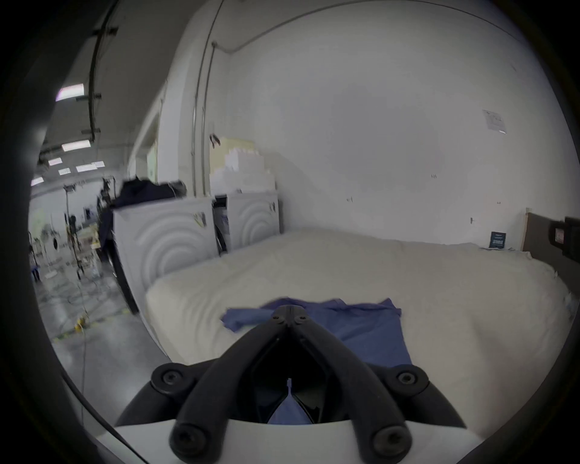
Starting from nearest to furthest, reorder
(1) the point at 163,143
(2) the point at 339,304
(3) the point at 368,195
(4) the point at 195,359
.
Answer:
(4) the point at 195,359 < (2) the point at 339,304 < (3) the point at 368,195 < (1) the point at 163,143

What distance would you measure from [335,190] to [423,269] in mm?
896

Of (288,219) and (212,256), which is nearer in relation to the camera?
(212,256)

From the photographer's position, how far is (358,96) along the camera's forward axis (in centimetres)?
99.5

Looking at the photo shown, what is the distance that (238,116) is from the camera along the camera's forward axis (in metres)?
1.661

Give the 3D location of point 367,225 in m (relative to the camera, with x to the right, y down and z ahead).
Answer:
(0.584, -0.051, 1.222)

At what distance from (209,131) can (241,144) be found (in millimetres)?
721

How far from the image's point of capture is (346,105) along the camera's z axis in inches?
42.11

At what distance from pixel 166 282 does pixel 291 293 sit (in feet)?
1.632

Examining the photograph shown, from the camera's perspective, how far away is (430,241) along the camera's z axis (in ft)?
3.166

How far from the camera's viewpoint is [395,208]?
107.9cm

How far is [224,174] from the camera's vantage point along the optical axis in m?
1.001

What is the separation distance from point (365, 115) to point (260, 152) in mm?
1060

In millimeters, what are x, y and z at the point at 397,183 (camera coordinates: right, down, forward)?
(760, -348, 1031)

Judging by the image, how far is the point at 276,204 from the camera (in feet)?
4.740

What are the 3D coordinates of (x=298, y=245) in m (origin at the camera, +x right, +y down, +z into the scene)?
(0.044, 0.074, 0.997)

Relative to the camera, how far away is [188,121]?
137.9 cm

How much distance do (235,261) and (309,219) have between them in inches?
34.06

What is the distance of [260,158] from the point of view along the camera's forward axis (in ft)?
4.306

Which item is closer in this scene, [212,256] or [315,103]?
[212,256]

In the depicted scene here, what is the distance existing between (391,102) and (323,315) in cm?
143.2

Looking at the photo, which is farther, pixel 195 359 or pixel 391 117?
pixel 391 117

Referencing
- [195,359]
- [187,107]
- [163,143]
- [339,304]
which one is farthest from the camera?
[163,143]
